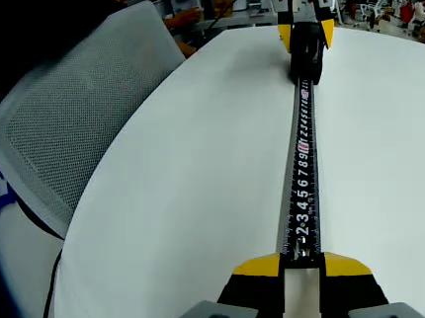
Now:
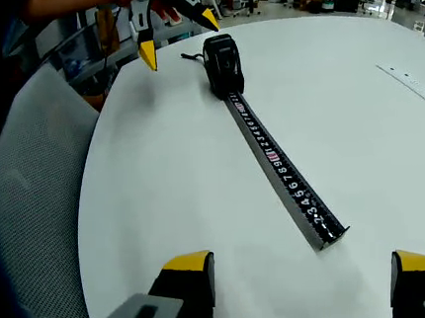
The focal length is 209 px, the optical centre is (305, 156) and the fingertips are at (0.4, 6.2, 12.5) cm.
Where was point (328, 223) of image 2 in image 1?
[308, 239]
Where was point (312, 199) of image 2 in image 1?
[311, 207]
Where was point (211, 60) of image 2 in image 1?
[292, 41]
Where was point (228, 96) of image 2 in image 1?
[300, 81]
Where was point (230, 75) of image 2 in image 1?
[308, 61]
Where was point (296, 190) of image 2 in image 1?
[302, 188]
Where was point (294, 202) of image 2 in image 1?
[289, 199]
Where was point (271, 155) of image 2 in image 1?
[302, 146]
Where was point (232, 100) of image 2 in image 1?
[302, 86]
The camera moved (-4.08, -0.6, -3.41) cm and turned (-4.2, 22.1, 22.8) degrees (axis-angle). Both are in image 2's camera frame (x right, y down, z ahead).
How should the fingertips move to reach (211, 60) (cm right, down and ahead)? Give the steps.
Match in image 1: (292, 41)
Lens distortion: too large to triangulate
Depth ~ 25.0 cm
Right of the camera ~ -13.3 cm
Down from the camera ~ -13.4 cm
From the fingertips = (right, down, depth) - fingertips = (-13.3, -13.4, 25.0) - (0.4, 6.2, 12.5) = (-13.7, -19.6, 12.5) cm
Is that point where the fingertips would close? no
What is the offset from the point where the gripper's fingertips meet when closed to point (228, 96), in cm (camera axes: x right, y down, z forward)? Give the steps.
Match in image 1: (300, 81)
Lens distortion: too large to triangulate
Depth ~ 27.5 cm
Right of the camera ~ -10.9 cm
Down from the camera ~ -8.6 cm
From the fingertips = (right, down, depth) - fingertips = (-10.9, -8.6, 27.5) - (0.4, 6.2, 12.5) = (-11.3, -14.8, 15.0) cm
Is that point where the fingertips would close? no
